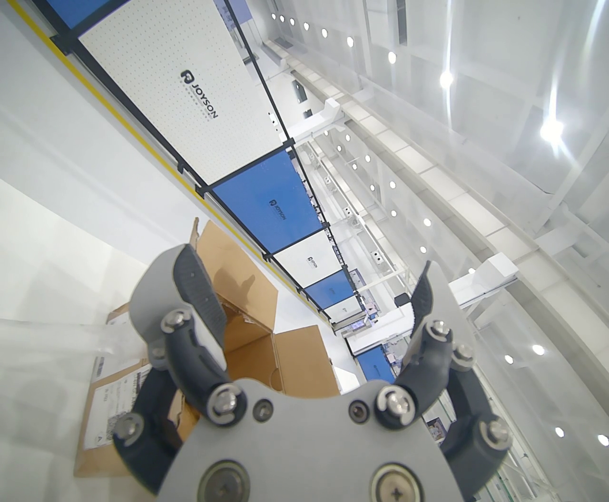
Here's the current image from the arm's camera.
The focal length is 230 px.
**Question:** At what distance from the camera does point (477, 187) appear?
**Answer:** around 5.376 meters

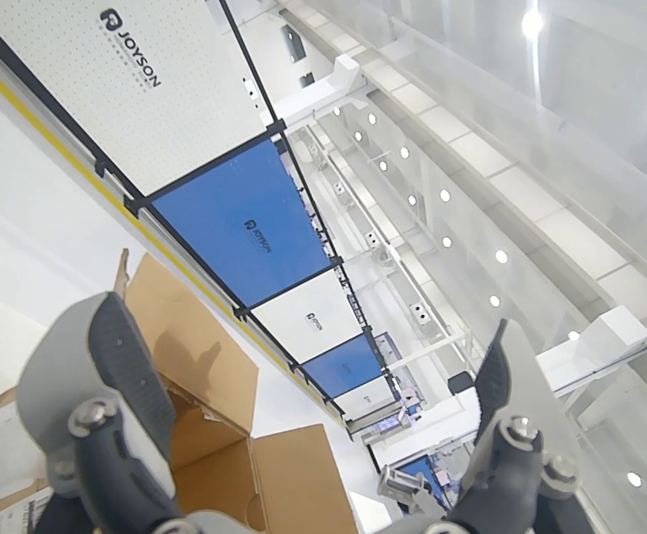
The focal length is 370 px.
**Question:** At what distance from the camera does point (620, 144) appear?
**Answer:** around 4.850 meters

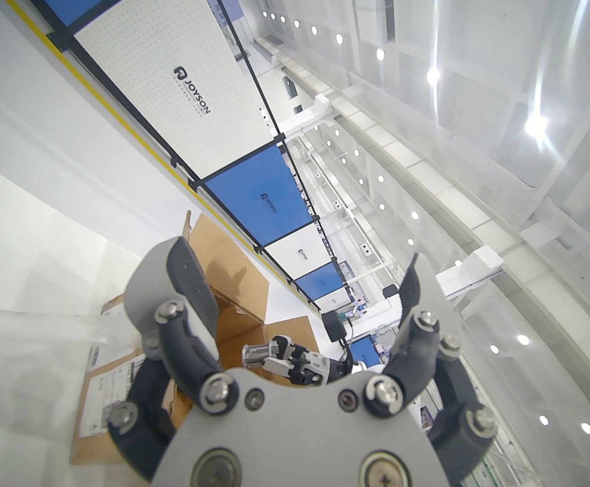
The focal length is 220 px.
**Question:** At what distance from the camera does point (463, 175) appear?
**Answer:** around 5.216 meters

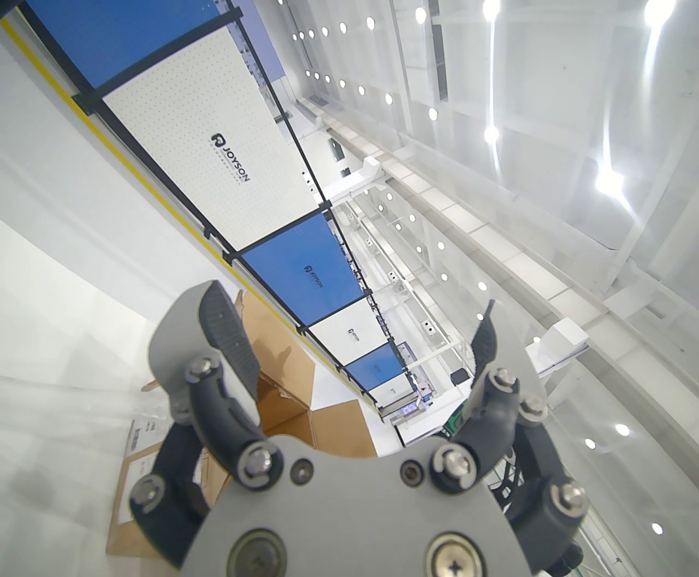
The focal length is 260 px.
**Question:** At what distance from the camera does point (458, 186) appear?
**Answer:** around 6.687 meters

